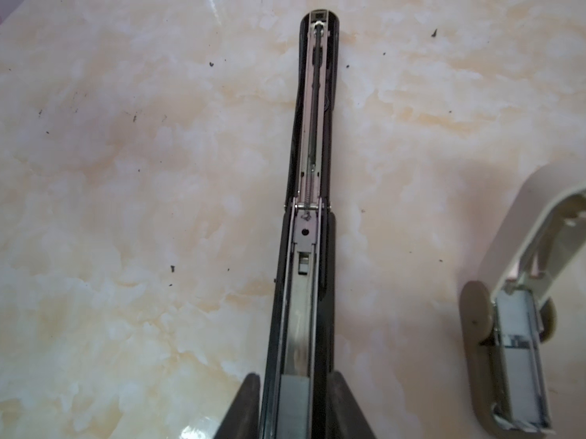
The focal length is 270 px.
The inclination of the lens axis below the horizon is 66 degrees.
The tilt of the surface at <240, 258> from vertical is 90 degrees.
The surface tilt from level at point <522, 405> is 7 degrees.
